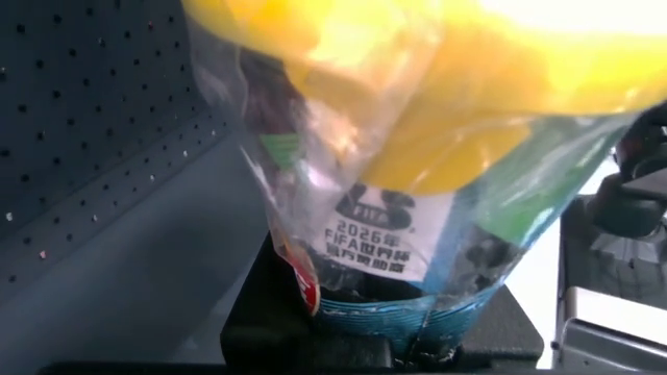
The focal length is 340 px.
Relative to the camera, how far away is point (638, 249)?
49.5cm

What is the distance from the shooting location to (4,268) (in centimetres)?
27.4

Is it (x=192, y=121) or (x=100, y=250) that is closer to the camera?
(x=100, y=250)

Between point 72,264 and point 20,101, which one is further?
point 72,264

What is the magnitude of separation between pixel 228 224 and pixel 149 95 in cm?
15.2

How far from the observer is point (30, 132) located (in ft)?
0.844

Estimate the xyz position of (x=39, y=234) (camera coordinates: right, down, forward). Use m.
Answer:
(-0.255, 0.039, 0.289)

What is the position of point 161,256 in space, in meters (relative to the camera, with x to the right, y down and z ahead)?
(-0.171, 0.065, 0.331)

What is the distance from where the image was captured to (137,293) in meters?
0.301

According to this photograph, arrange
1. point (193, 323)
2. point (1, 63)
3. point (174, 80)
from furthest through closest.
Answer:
point (174, 80) > point (193, 323) > point (1, 63)

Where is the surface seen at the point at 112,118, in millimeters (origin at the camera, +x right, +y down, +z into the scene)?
(-207, -65, 313)

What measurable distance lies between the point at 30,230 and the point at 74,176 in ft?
0.178

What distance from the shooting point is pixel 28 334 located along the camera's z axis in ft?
0.872

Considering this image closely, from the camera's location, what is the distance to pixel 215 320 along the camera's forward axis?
0.292 m

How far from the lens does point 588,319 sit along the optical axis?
1.387 ft

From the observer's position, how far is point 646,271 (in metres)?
0.471

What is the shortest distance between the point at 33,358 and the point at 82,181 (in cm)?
14.4

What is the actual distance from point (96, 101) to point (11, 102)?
60 millimetres

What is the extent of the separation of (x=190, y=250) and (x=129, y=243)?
0.198 feet

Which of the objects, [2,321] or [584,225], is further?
[584,225]

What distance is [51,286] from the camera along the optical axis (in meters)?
0.296

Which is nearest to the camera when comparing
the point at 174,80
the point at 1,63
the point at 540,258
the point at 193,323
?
the point at 1,63

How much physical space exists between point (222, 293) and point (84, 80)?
0.214 m
